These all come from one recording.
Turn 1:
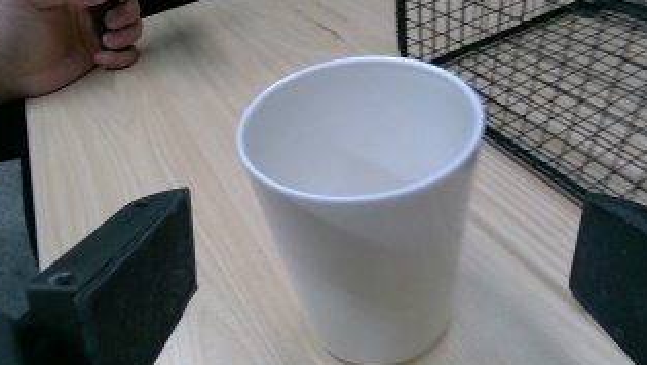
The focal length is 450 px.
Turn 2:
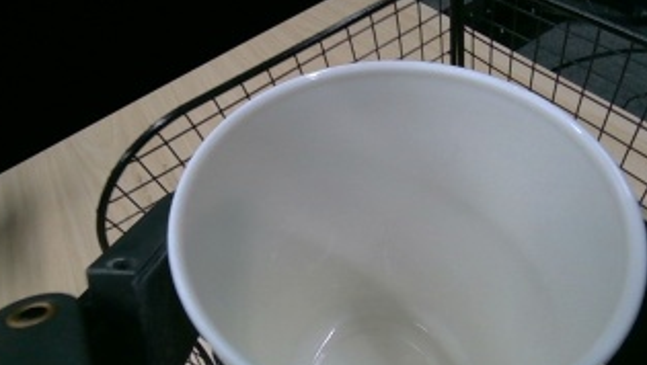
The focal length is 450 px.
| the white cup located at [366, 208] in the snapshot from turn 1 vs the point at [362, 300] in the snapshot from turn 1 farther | the point at [362, 300] in the snapshot from turn 1 |
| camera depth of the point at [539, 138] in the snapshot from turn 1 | 10.5 in |
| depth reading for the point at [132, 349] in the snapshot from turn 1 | 2.9 in |
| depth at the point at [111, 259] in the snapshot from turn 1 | 2.7 in |
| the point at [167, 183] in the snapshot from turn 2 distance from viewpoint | 15.5 in |
